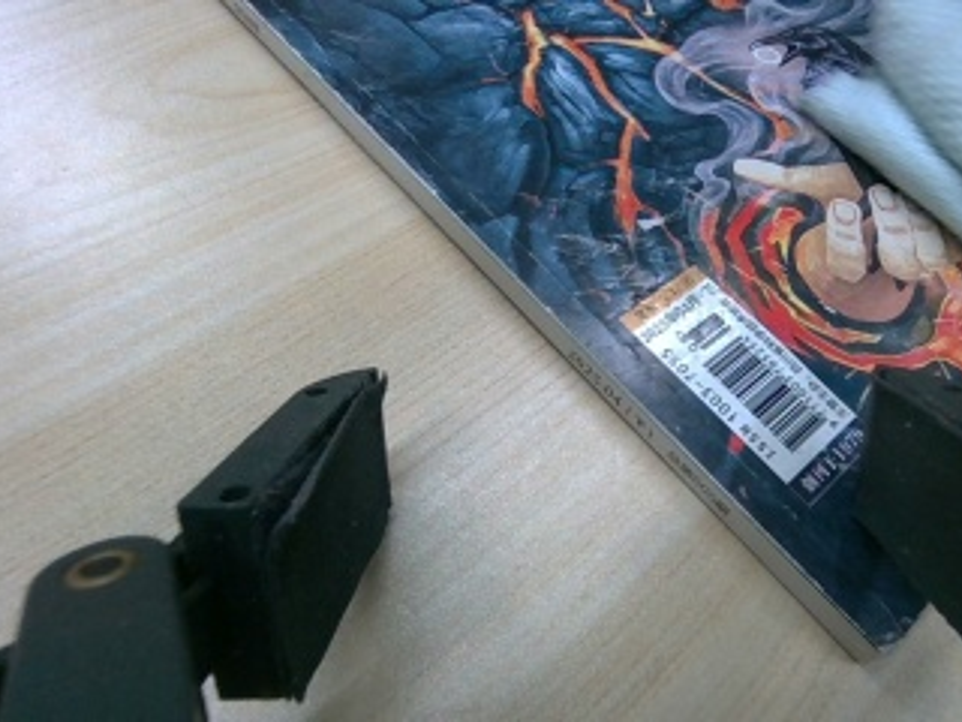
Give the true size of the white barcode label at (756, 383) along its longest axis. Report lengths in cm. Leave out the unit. 3.9
